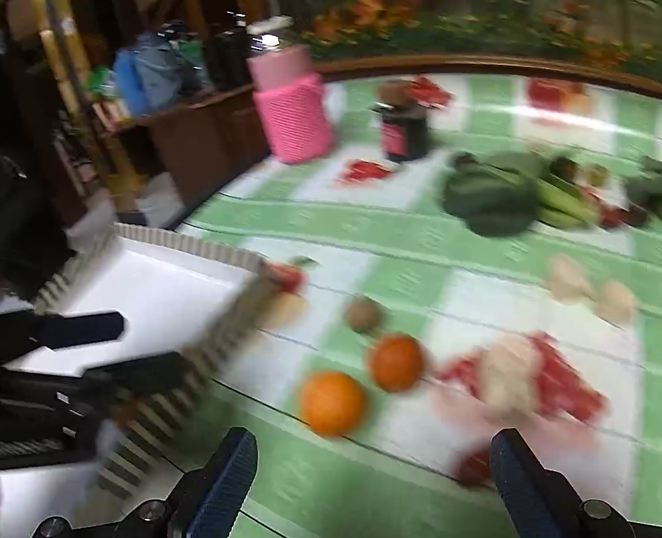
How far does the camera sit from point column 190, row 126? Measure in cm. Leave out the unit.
139.7

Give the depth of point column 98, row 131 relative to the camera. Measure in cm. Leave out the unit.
168.2

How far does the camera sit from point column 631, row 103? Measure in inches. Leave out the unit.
12.9

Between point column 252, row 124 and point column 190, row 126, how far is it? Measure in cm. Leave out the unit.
25.7

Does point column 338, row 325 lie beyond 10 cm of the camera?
Yes

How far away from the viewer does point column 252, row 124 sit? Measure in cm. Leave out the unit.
140.2

